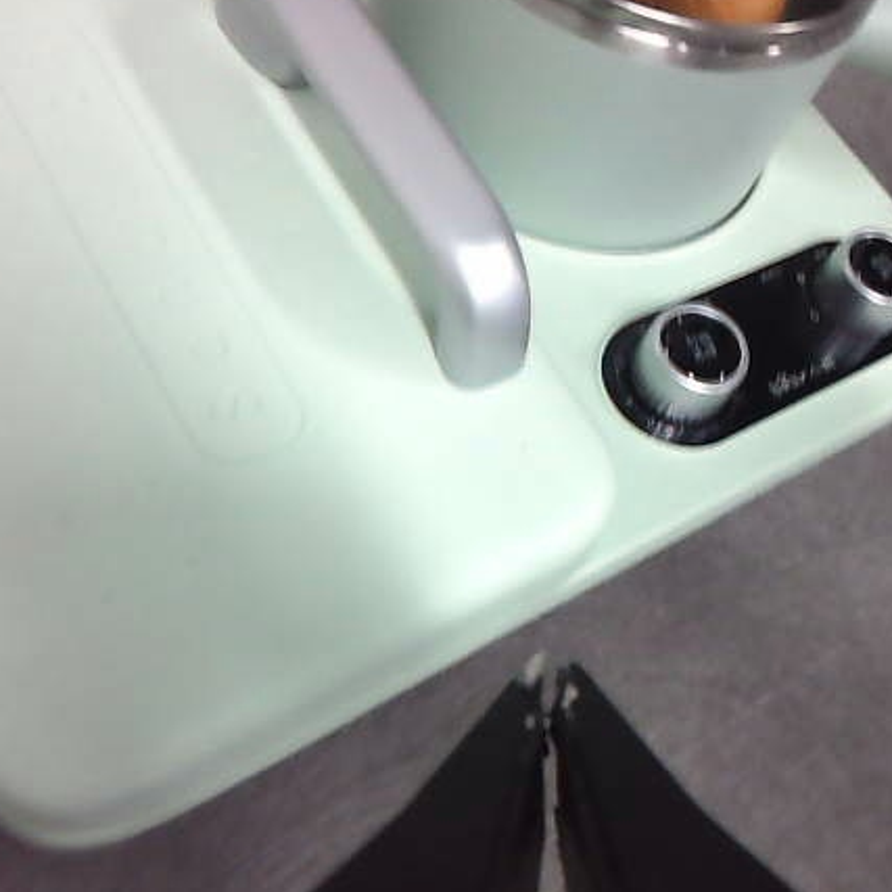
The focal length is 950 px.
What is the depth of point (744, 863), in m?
0.077
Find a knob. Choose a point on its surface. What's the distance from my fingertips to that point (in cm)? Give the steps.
Where the fingertips would meet: at (550, 662), depth ~ 13.3 cm
Knob: at (690, 364), depth ~ 29.3 cm
Forward = object depth - fingertip depth = 29.3 - 13.3 = 16.0 cm
Right of the fingertips ~ 4.3 cm
Down from the fingertips ~ -6.0 cm
Straight-line distance = sqrt(forward**2 + right**2 + down**2) = sqrt(16.0**2 + 4.3**2 + (-6.0)**2) = 17.6 cm
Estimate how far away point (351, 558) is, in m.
0.226
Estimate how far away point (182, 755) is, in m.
0.202
